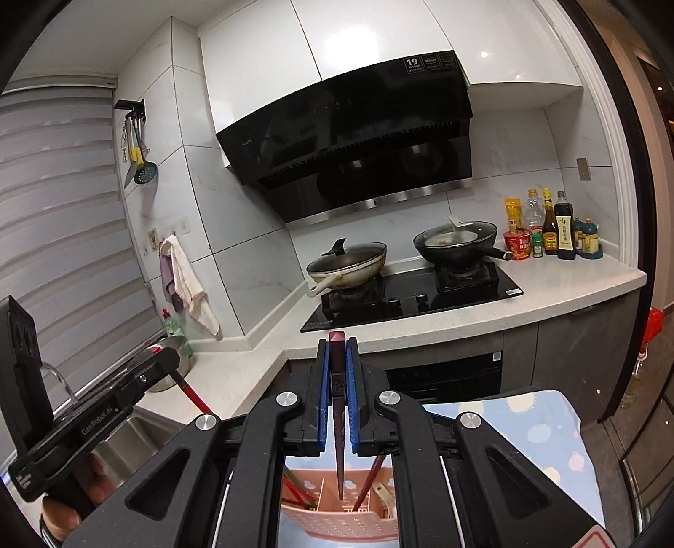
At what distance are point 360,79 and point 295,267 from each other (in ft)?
3.035

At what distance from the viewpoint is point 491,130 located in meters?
0.894

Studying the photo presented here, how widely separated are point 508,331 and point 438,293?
29.3 cm

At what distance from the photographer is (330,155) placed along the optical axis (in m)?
0.885

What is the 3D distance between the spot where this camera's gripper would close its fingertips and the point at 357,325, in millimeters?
711

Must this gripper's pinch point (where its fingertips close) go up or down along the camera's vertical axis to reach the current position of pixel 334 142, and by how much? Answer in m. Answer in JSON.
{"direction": "up", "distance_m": 0.519}

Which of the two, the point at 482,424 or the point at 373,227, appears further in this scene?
the point at 373,227

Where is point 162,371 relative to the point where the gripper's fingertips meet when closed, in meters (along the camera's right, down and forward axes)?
(-0.128, 0.027, 0.020)

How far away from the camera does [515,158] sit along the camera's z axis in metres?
0.903

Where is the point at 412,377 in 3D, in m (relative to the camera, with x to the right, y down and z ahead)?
(0.227, 0.289, 0.749)

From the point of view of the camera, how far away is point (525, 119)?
81.4 cm

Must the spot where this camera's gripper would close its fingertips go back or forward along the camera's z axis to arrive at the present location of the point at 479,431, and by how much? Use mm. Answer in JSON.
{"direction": "back", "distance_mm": 72}

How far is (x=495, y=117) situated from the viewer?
86.4 centimetres

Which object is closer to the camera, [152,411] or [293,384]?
[293,384]

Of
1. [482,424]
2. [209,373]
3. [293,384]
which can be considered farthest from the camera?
[209,373]

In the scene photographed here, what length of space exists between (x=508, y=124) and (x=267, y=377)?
1.427 meters

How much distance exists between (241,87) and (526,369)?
1.402 m

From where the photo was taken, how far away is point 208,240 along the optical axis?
76.9 cm

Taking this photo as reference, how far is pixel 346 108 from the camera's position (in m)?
0.710

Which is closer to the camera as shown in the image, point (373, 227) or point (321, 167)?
point (321, 167)

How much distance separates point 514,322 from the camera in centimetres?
59.2

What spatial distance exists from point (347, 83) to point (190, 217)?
0.676m

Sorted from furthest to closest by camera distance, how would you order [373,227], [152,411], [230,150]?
[373,227] > [230,150] > [152,411]

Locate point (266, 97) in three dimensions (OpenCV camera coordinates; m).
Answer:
(-0.257, -0.660, 0.727)

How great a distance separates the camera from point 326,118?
2.430 ft

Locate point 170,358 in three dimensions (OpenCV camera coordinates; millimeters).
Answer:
(-126, 56, 161)

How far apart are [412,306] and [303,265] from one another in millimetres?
698
